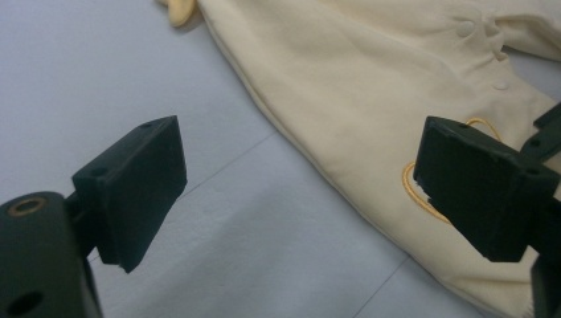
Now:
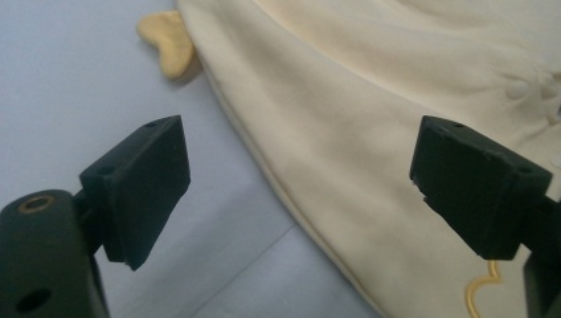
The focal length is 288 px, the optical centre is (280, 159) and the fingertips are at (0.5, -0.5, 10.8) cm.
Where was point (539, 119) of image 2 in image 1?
[485, 53]
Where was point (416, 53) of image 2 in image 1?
[380, 3]
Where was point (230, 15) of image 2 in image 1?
out of view
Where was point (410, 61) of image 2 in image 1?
[375, 9]
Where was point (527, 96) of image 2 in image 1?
[473, 33]
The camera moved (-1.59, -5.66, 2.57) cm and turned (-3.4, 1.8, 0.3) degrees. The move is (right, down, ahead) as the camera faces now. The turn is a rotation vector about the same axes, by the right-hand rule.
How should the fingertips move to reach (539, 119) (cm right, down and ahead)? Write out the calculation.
In image 1: (485, 53)
Lens distortion: small
Corrected for the turn = (485, 53) rotated by (3.4, -1.8, -0.3) degrees = (476, 35)
Shift in y = 35 - 119 = -84 px
Pixels from centre = 35 - 159 = -124 px
Depth = (focal length × move down - pixels from centre × move ahead) / shift = (288 × (-5.66) - (-124) × 2.57) / (-84) = (-1630.08 - (-318.68)) / (-84) = -1311.4 / (-84) = 15.6 cm
Right of the camera = (x - centre x) × depth / focal length = (539 - 280) × 15.6 / 288 = 14.0 cm
Down from the camera = (y - centre y) × depth / focal length = (119 - 159) × 15.6 / 288 = -2.2 cm
Offset = (right, down, depth) - fingertips = (14.0, -2.2, 15.6) - (0.5, -0.5, 10.8) = (13.5, -1.7, 4.8) cm
Between the fingers? no
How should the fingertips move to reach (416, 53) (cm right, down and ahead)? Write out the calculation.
In image 1: (380, 3)
Lens distortion: small
Corrected for the turn = (380, 3) rotated by (3.4, -1.8, -0.3) degrees = (372, -19)
Shift in y = -19 - 53 = -72 px
Pixels from centre = -19 - 159 = -178 px
Depth = (focal length × move down - pixels from centre × move ahead) / shift = (288 × (-5.66) - (-178) × 2.57) / (-72) = (-1630.08 - (-457.46)) / (-72) = -1172.62 / (-72) = 16.3 cm
Right of the camera = (x - centre x) × depth / focal length = (416 - 280) × 16.3 / 288 = 7.7 cm
Down from the camera = (y - centre y) × depth / focal length = (53 - 159) × 16.3 / 288 = -6.0 cm
Offset = (right, down, depth) - fingertips = (7.7, -6.0, 16.3) - (0.5, -0.5, 10.8) = (7.2, -5.5, 5.5) cm
Between the fingers? no
